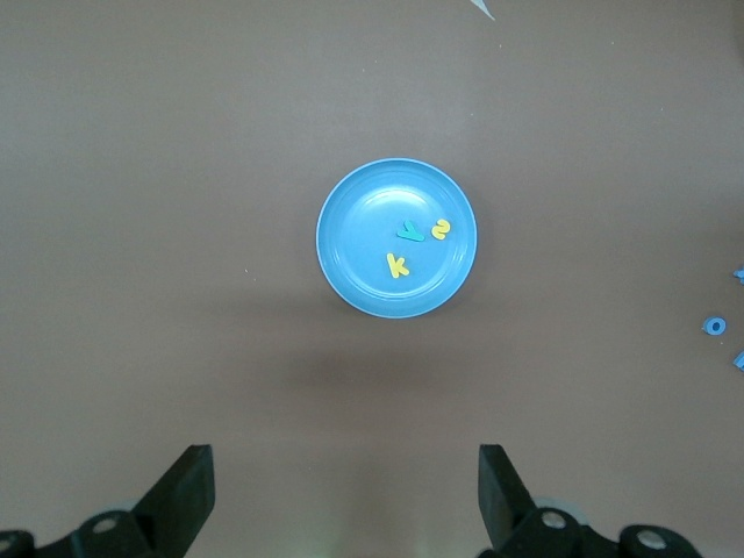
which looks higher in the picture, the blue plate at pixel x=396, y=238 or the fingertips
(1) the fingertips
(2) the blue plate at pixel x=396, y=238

(2)

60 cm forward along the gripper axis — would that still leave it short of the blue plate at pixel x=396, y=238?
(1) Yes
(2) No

(2)

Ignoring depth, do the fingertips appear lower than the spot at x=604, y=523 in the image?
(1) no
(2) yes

(1)

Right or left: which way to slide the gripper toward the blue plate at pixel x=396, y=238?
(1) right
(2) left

(1)

